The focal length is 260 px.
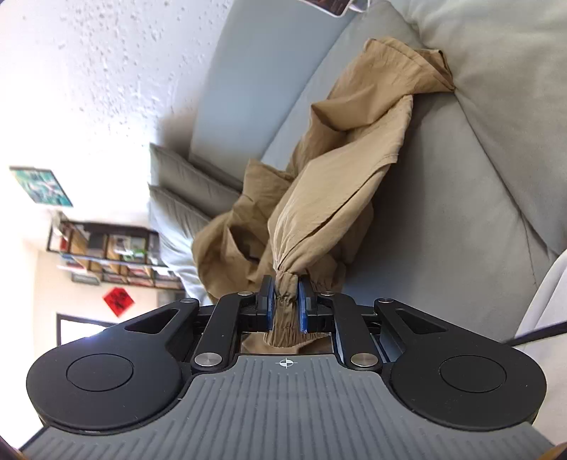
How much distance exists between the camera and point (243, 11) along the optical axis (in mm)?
462

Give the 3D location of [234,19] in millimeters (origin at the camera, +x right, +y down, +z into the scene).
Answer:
(-135, -514, 487)

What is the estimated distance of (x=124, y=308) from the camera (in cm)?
277.2

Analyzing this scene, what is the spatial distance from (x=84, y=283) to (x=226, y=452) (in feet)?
12.437

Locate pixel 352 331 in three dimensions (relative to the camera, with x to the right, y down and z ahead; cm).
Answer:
(1.8, 2.9, 7.0)

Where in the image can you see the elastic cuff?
(285, 301)

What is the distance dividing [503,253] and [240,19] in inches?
26.80

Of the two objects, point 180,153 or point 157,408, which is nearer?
point 157,408

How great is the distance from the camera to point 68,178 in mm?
1150

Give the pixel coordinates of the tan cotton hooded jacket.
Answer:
(340, 197)

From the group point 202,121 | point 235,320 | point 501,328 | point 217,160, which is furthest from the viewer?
point 217,160

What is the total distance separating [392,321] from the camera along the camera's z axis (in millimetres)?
76

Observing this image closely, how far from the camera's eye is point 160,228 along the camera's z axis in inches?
50.27

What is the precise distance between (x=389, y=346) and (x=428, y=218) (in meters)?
0.186

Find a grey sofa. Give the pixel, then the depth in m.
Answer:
[443,219], 0.205 m

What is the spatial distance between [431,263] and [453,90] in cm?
17.1

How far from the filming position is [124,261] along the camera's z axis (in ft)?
6.383

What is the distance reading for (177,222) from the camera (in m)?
1.084

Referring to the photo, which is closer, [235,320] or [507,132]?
[235,320]

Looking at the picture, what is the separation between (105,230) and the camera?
179.1 cm
